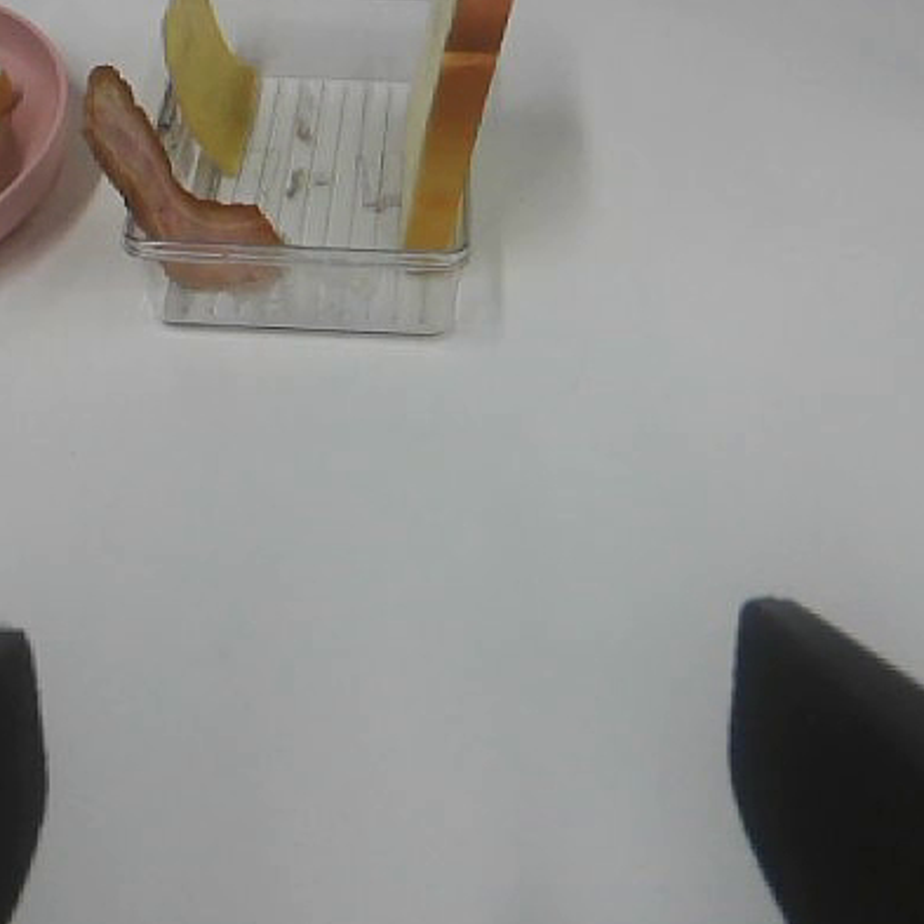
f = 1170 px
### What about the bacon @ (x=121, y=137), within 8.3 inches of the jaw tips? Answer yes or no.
No

